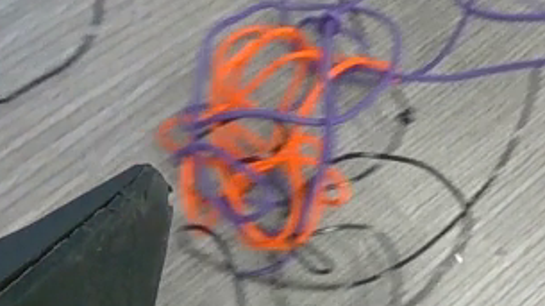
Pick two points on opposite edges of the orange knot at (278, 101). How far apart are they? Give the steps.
Real size ≈ 6.4 cm
Edges: (235, 212), (305, 34)
Size in pixels = √((305 − 235)² + (212 − 34)²) = 191 px
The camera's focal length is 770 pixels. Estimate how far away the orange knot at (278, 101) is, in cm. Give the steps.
Distance = focal length × real size ÷ size in pixels = 770 × 6.4 ÷ 191 = 25.8 cm
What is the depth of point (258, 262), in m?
0.24
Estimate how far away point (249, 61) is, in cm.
25.6
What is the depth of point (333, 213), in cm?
24.9
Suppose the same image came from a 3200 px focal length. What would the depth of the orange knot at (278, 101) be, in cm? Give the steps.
Distance = focal length × real size ÷ size in pixels = 3200 × 6.4 ÷ 191 = 107.2 cm
